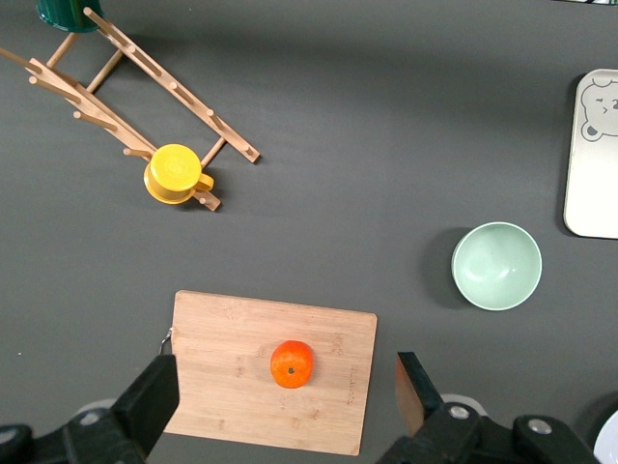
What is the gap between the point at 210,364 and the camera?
0.615 metres

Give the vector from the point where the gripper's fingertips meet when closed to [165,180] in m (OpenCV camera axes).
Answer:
(-0.185, -0.137, 0.333)

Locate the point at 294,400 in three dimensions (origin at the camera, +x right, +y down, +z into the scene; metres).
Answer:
(-0.028, 0.272, 0.616)

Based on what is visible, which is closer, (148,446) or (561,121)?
(148,446)

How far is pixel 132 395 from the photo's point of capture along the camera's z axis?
4.63 inches

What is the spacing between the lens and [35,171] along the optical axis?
61.3 cm

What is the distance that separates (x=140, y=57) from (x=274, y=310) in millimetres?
427

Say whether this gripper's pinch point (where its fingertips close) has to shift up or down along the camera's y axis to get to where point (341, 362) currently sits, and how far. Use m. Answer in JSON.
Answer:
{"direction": "down", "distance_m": 0.143}

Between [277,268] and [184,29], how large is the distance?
417 millimetres

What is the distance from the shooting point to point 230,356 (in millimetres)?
614

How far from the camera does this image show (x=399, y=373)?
143mm

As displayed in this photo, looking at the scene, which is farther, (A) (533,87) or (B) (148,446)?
(A) (533,87)

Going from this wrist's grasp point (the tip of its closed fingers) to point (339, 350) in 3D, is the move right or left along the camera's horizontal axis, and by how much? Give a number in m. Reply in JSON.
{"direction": "right", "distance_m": 0.055}

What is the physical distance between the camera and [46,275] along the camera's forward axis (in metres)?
0.619

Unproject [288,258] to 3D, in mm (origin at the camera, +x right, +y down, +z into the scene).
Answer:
(-39, 37, 617)

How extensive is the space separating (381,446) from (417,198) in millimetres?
420

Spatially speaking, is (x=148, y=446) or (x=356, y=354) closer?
(x=148, y=446)

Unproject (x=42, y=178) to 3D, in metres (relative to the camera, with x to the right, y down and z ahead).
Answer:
(-0.445, -0.095, 0.613)

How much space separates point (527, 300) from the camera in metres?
0.618

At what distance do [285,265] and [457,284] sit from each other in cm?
27.2

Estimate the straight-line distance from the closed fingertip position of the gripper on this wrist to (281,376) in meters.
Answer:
0.423

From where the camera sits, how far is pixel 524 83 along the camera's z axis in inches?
23.83

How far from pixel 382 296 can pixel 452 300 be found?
116mm

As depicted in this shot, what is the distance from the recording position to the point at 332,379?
612 millimetres

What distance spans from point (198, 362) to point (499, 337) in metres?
0.502
